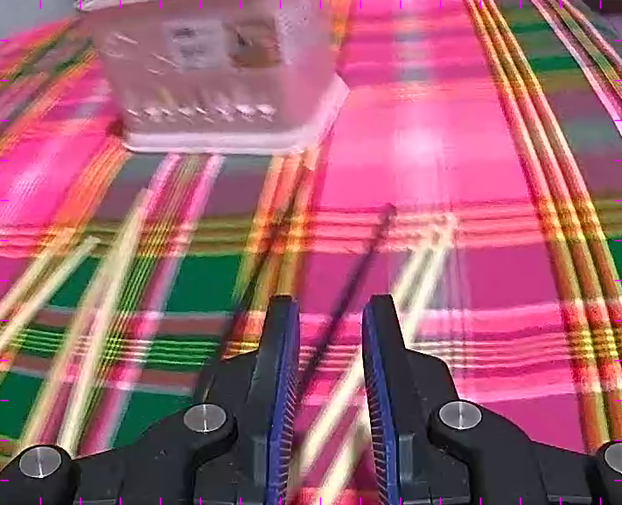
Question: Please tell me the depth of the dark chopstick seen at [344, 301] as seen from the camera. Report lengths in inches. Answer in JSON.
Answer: {"answer_in": 9.0}

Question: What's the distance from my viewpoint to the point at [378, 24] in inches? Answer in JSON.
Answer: {"answer_in": 17.6}

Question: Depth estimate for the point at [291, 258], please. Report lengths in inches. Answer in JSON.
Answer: {"answer_in": 9.9}

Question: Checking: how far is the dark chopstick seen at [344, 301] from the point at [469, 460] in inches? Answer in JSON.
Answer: {"answer_in": 6.1}

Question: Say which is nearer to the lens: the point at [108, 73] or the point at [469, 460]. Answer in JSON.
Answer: {"answer": "point at [469, 460]"}

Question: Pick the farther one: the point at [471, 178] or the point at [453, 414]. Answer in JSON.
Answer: {"answer": "point at [471, 178]"}

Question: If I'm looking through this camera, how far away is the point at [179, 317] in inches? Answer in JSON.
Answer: {"answer_in": 9.4}

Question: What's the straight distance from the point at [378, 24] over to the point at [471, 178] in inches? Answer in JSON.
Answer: {"answer_in": 9.6}

